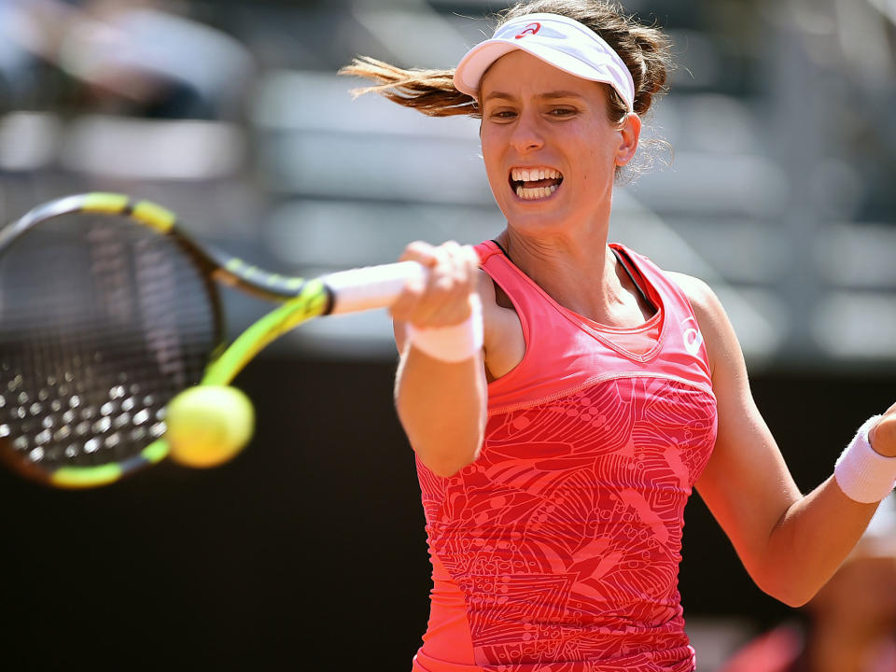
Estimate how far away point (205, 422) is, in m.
10.651
